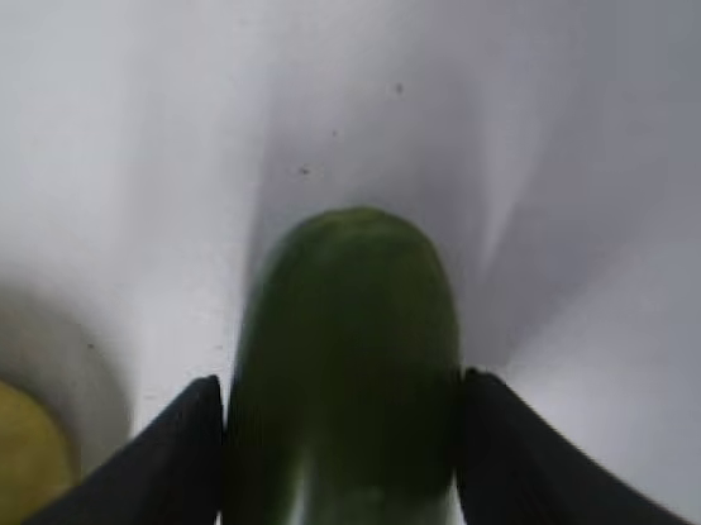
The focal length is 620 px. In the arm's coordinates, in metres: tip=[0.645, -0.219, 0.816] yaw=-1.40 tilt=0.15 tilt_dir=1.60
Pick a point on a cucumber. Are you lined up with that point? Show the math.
Cucumber: at (344, 280)
Spot straight below the gripper: (341, 410)
Offset right in the picture ≈ 0.001 m
Offset up in the picture ≈ 0.029 m
Picture right, in the arm's axes = (cos(yaw), sin(yaw)) = (cos(-1.40), sin(-1.40)) = (0.170, -0.985)
Picture up, in the arm's axes = (-sin(yaw), cos(yaw)) = (0.985, 0.170)
Move = offset right × picture right + offset up × picture up = 0.001 × (0.170, -0.985) + 0.029 × (0.985, 0.170) = (0.029, 0.004) m
New position = tip + move = (0.645, -0.219) + (0.029, 0.004) = (0.674, -0.215) m
Length of the move = √(0.029² + 0.004²) = 0.029 m
Lined up (within 0.02 m)? 0.029 ≥ 0.02, so no
